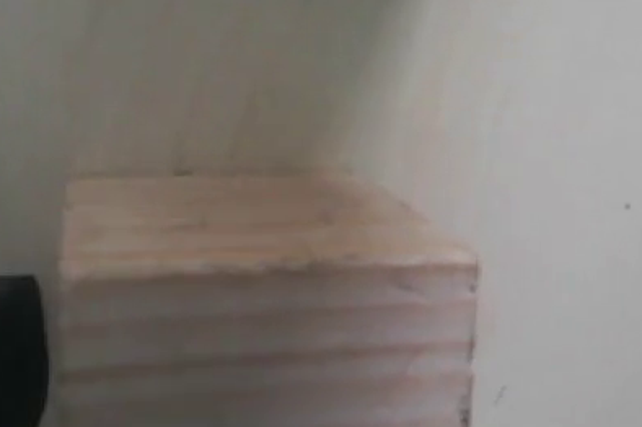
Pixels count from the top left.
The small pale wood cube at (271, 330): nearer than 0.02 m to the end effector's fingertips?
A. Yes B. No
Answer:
B. No
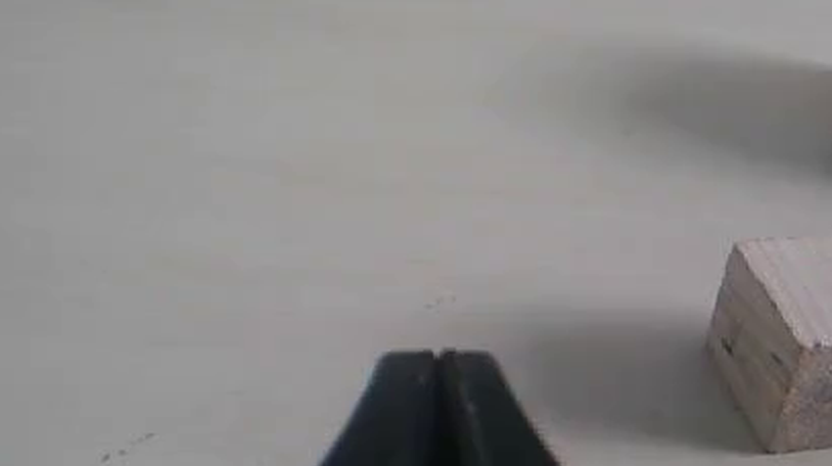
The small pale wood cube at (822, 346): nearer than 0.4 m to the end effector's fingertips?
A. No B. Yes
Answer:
B. Yes
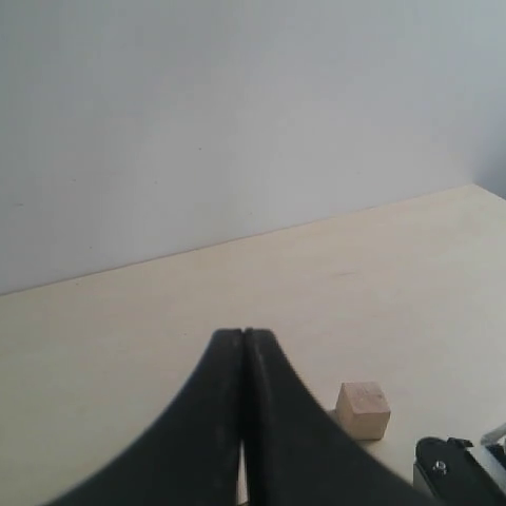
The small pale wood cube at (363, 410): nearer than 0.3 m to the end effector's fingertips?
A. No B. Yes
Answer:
A. No
